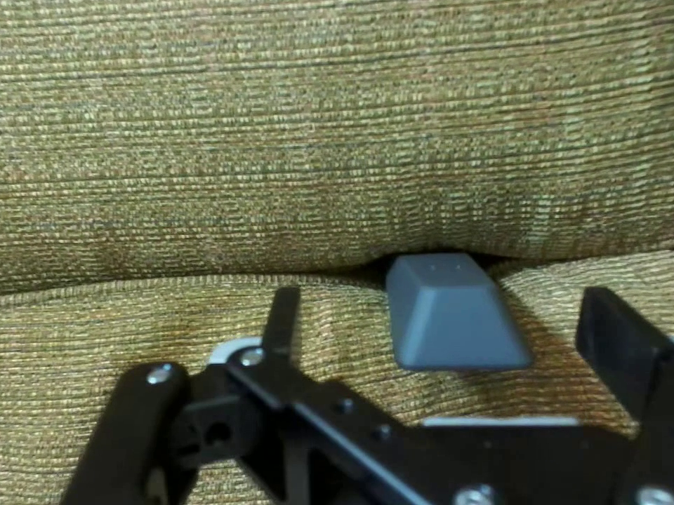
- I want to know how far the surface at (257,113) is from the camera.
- about 0.210 m
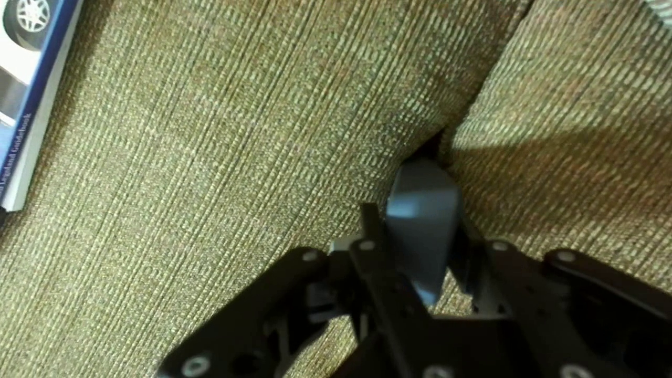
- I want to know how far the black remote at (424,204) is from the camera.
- about 0.144 m
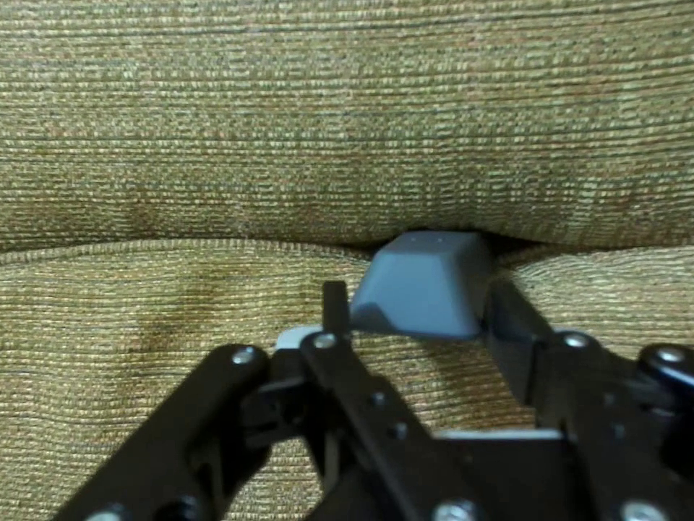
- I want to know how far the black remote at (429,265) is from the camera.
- about 0.166 m
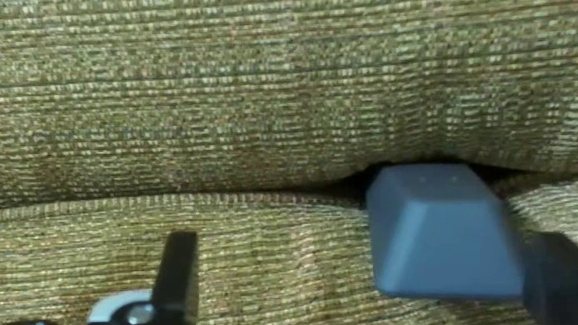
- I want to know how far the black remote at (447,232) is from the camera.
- about 0.168 m
